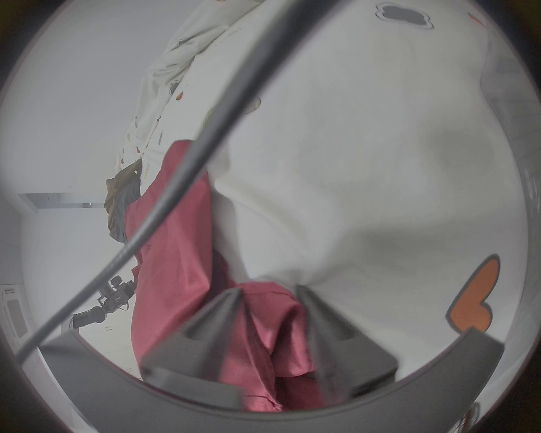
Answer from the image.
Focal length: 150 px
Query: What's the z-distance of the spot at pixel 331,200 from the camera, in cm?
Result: 6.4 centimeters
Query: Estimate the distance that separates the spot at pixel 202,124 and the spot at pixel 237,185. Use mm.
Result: 107 millimeters
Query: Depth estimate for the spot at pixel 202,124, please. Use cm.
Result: 14.1 centimeters
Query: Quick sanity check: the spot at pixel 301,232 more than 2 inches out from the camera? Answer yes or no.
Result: yes
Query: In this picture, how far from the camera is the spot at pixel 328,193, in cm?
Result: 6.5 centimeters
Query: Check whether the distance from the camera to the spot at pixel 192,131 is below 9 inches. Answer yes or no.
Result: yes
